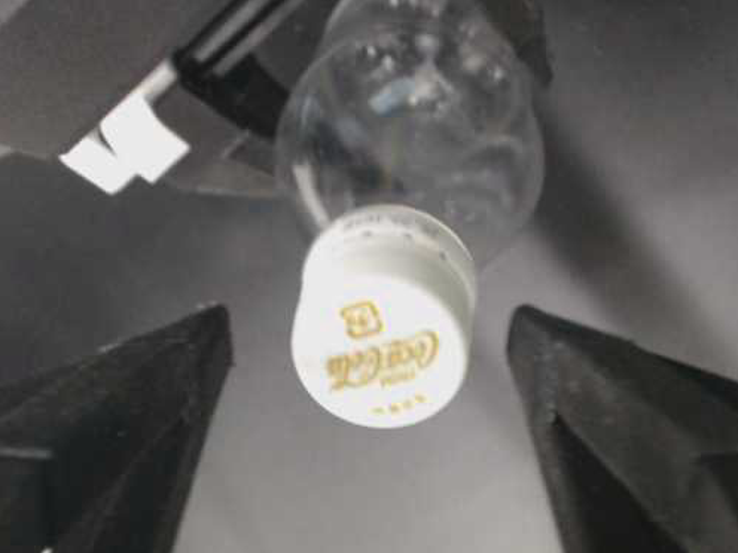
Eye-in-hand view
The cap at pixel [383, 336] is how far from the camera?
A: 10.2 cm
B: 6.3 cm
C: 26.7 cm
D: 16.5 cm
D
Determine the distance from the point at [642, 302] to the cap at pixel [383, 336].
A: 99.7 cm
B: 22.9 cm
C: 47.8 cm
B
distance from camera to the point at [642, 302]?
A: 11.9 cm
B: 21.0 cm
C: 6.8 cm
D: 37.0 cm
D
Which is the more faraway one, the point at [329, 33] or the point at [533, 318]?
A: the point at [329, 33]
B: the point at [533, 318]
A
Quick one: depth of the point at [616, 370]?
A: 24.8 cm
B: 11.4 cm
B
Find which of the point at [734, 244] and the point at [374, 309] lies farther from the camera.
A: the point at [734, 244]
B: the point at [374, 309]
A
